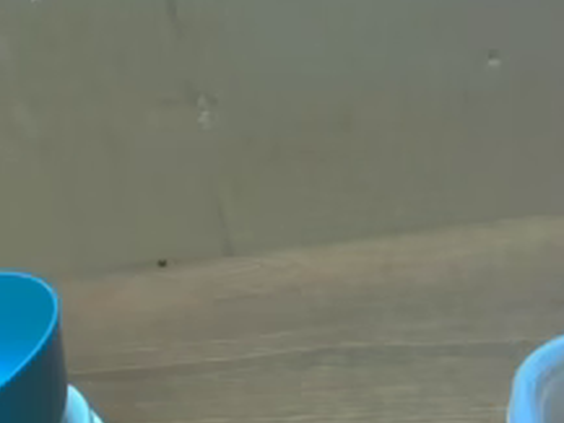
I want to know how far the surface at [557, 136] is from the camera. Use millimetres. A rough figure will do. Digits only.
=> 588
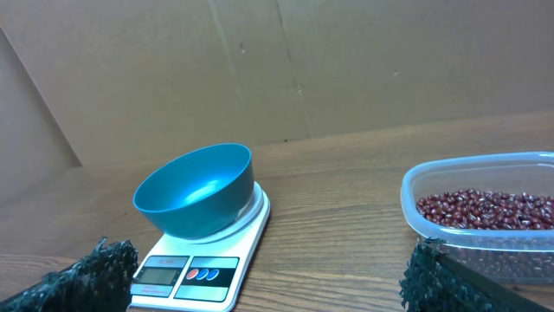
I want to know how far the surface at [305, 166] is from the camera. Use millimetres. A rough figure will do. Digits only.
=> 532
